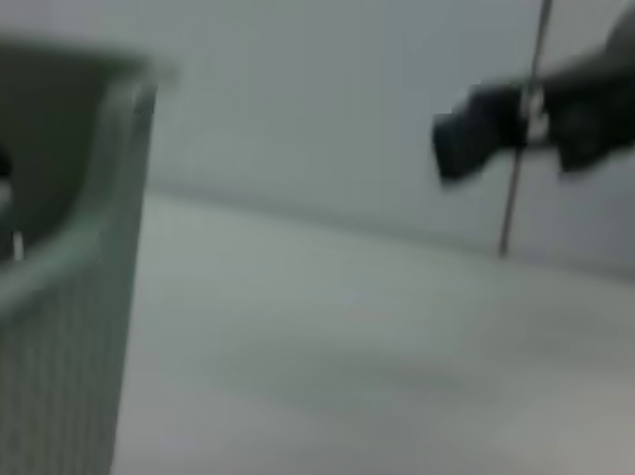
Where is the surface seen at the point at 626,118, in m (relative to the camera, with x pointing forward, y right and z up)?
(0.439, 0.116, 0.046)

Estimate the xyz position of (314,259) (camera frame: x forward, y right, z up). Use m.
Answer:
(0.798, -0.002, -0.016)

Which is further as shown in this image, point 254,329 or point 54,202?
point 254,329

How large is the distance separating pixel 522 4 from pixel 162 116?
29.4 cm

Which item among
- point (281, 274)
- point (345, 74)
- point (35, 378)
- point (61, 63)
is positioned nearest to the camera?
point (35, 378)

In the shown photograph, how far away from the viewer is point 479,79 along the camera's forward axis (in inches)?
33.32

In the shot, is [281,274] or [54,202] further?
[281,274]

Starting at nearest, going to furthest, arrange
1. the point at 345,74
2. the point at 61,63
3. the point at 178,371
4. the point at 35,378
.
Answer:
the point at 35,378 → the point at 61,63 → the point at 178,371 → the point at 345,74

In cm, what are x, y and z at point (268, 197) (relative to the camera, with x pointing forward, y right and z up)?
(90.6, -3.9, 3.3)

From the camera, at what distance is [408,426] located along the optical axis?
0.556m

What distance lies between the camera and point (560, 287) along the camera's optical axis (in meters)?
0.808

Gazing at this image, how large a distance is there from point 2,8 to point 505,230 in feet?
1.447

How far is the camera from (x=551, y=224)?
33.81 inches

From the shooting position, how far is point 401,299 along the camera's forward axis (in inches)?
29.06

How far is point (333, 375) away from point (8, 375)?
0.365m

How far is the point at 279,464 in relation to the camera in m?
0.499

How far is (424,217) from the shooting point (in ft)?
2.881

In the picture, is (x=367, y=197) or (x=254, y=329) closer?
(x=254, y=329)

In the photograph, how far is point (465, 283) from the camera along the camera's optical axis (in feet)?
2.576

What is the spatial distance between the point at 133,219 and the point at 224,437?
220mm

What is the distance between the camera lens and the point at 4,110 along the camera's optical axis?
14.35 inches

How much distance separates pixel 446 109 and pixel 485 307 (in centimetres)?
18.2

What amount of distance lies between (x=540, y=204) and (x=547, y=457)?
0.341 meters
